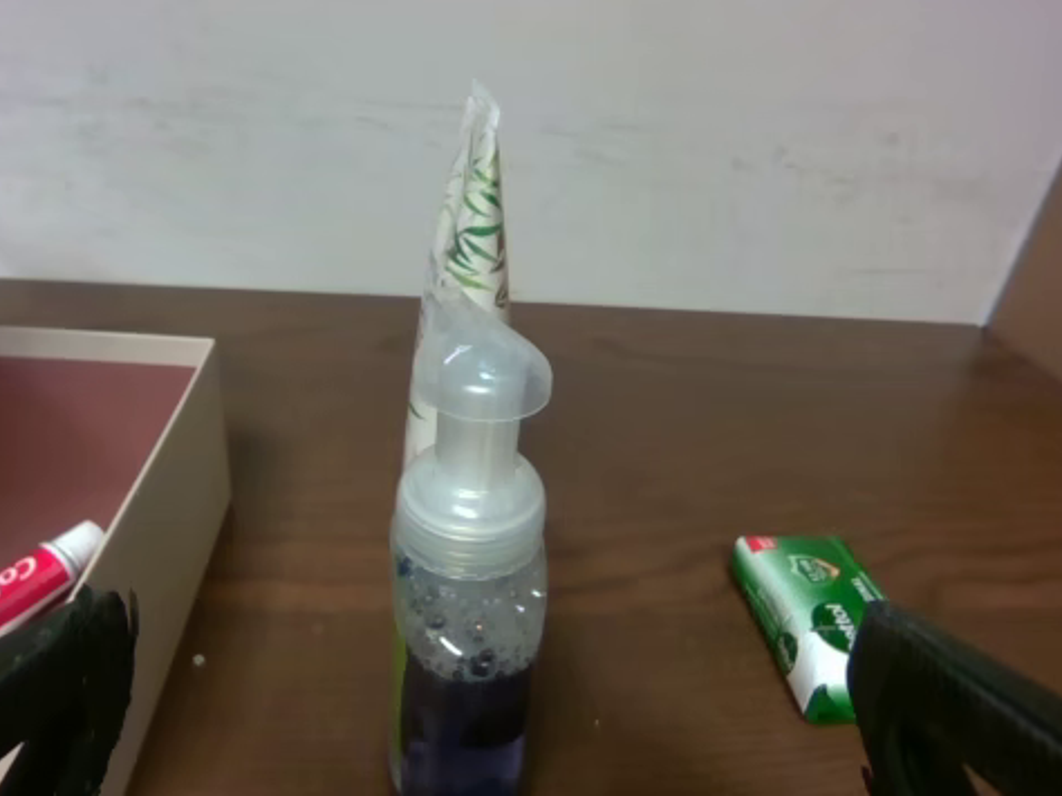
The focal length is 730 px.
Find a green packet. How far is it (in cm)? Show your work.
Position in the image: (805, 584)
Edge pixels: (767, 643), (878, 590)
Apparent size = sqrt((878 - 767)^2 + (643 - 590)^2) = 123 px
Physical size: about 5.4 cm
Distance = focal length * physical size / apparent size = 730 * 5.4 / 123 = 32.0 cm
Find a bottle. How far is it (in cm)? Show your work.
Position in the image: (467, 525)
Edge pixels: (392, 542), (542, 546)
Apparent size = sqrt((542 - 392)^2 + (546 - 542)^2) = 150 px
Physical size: about 4.1 cm
Distance = focal length * physical size / apparent size = 730 * 4.1 / 150 = 20.0 cm
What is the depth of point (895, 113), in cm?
56.0
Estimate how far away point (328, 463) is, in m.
0.41
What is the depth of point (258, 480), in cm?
39.1
